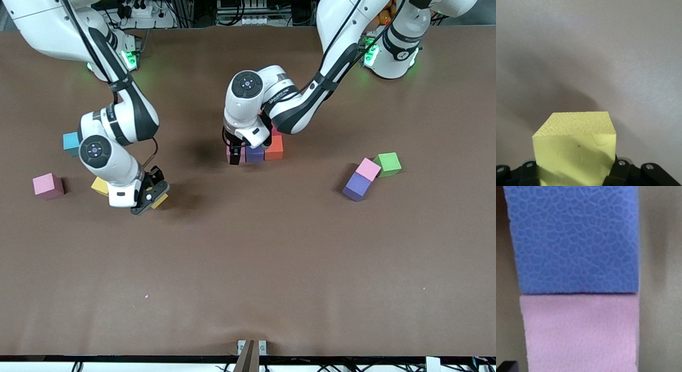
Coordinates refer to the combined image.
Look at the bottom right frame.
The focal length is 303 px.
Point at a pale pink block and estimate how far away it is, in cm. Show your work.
Position in the image: (581, 345)
Endpoints: (526, 346), (638, 346)
Apparent span = 638 - 526 = 112 px
Actual span ≈ 5.7 cm
Depth = focal length · actual span / apparent span = 303 · 5.7 / 112 = 15.4 cm
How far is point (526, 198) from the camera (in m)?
0.13
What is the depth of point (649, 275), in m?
0.21
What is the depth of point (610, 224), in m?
0.14
